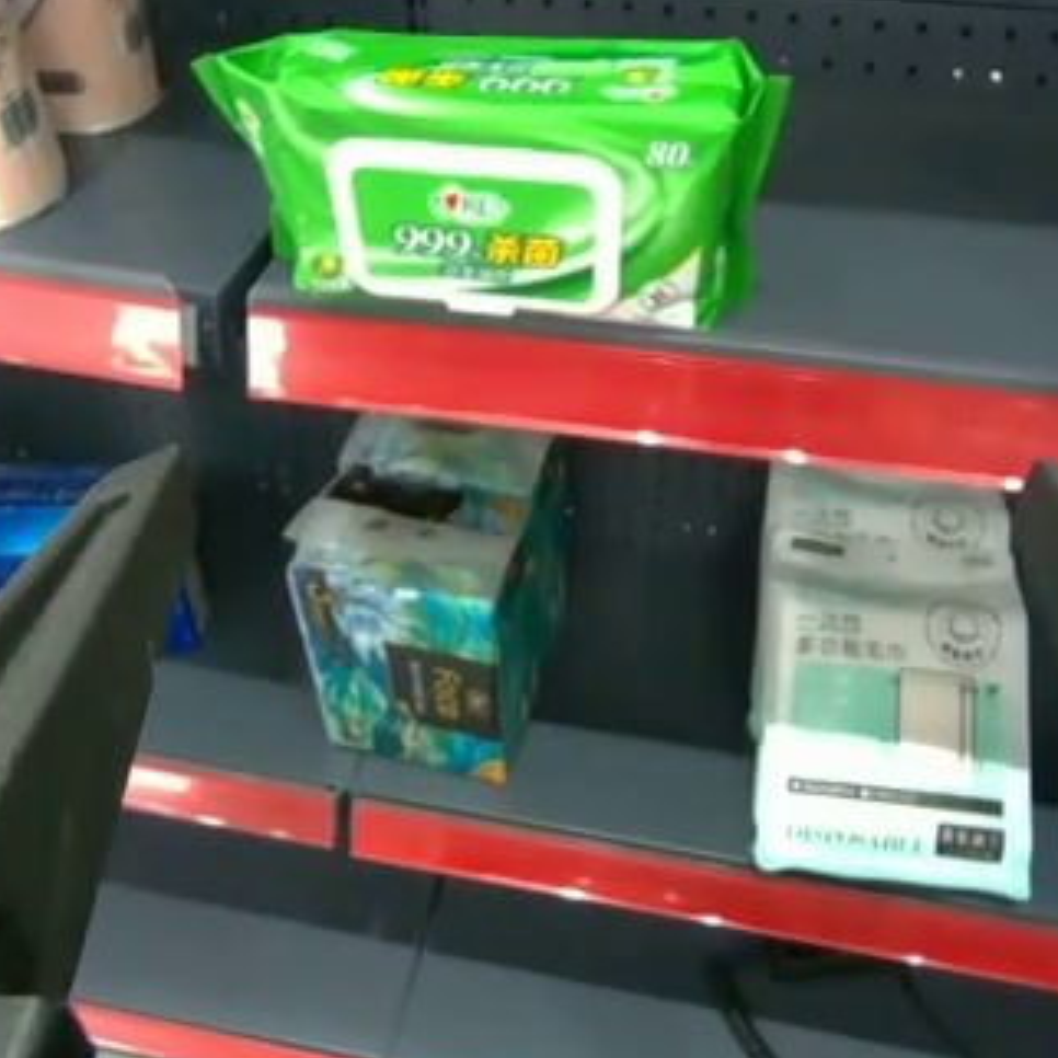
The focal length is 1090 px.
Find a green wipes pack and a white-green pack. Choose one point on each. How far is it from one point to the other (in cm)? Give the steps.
Green wipes pack: pixel (481, 175), depth ~ 39.9 cm
White-green pack: pixel (895, 704), depth ~ 69.7 cm
Gap across the image ~ 34.9 cm
Depth gap = 69.7 - 39.9 = 29.8 cm
Distance = sqrt(gap across the image**2 + depth gap**2) = sqrt(34.9**2 + 29.8**2) = 45.9 cm
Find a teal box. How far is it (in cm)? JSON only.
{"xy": [435, 602], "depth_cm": 62.1}
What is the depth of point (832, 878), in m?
0.679
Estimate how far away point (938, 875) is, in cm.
66.8
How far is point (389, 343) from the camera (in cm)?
45.8
